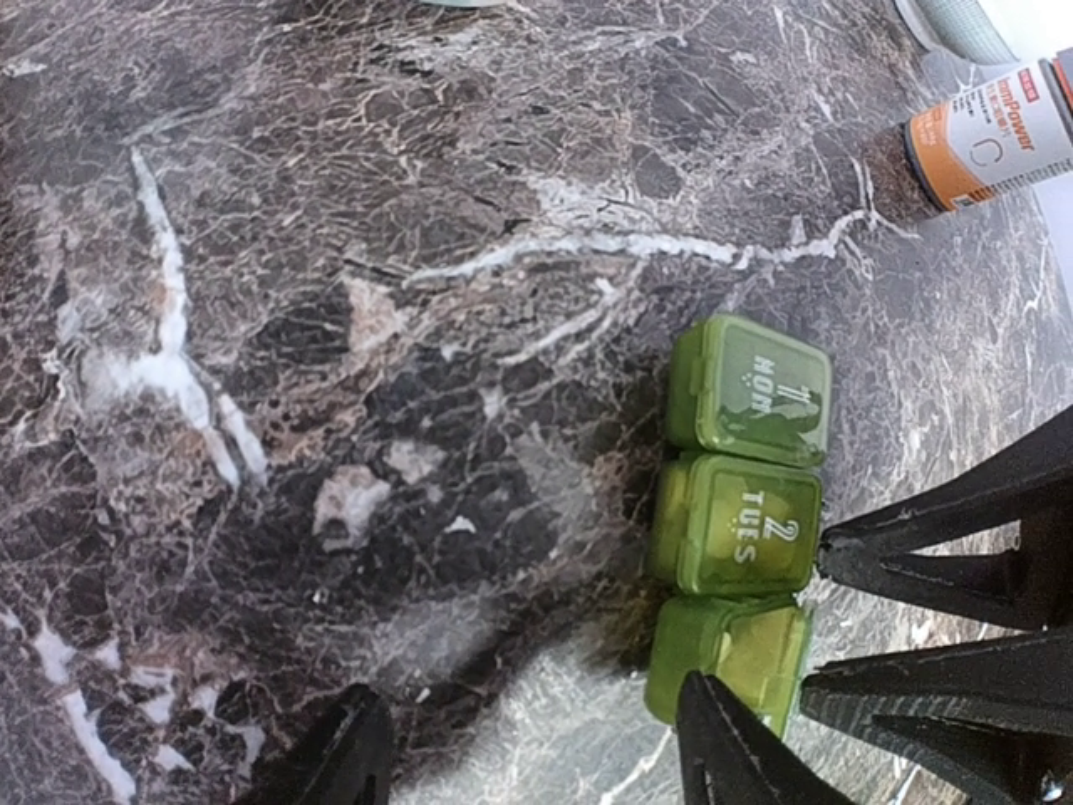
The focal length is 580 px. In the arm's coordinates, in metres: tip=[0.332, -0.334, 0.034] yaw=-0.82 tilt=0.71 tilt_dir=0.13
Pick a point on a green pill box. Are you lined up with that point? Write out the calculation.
Green pill box: at (750, 386)
Going straight down, the gripper lands at: (494, 679)
Offset right in the image: about 0.045 m
Offset up in the image: about 0.059 m
Image right, in the arm's axes = (cos(yaw), sin(yaw)) = (cos(-0.82), sin(-0.82)) = (0.682, -0.731)
Image up, in the arm's axes = (-sin(yaw), cos(yaw)) = (0.731, 0.682)
Move = offset right * image right + offset up * image up = 0.045 * (0.682, -0.731) + 0.059 * (0.731, 0.682) = (0.074, 0.007) m
Goal = tip + move = (0.332, -0.334) + (0.074, 0.007) = (0.406, -0.327) m
Distance to move = sqrt(0.074^2 + 0.007^2) = 0.074 m
Lined up (within 0.02 m)? 0.074 >= 0.02, so no
